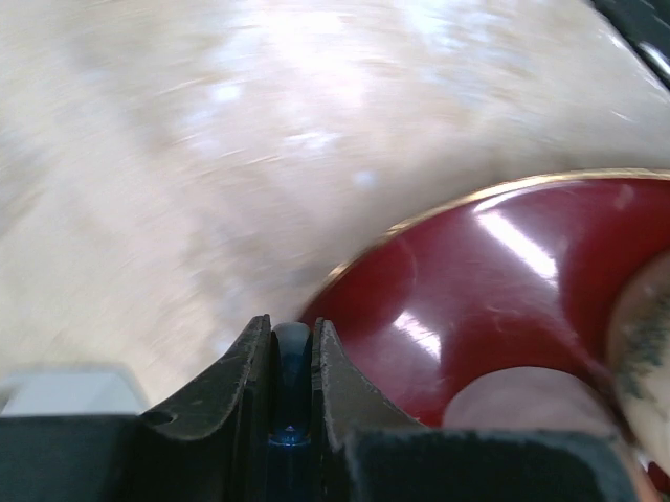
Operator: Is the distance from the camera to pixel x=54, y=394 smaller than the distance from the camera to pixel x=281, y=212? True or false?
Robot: false
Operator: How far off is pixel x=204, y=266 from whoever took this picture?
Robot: Roughly 24.5cm.
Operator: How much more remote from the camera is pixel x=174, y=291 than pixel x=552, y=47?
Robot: 7.3cm more distance.
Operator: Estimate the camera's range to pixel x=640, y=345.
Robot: It's roughly 17.3cm from the lens.
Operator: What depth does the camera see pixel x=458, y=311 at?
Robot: I'd estimate 22.7cm.
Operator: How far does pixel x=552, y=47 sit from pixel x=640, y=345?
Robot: 12.1cm
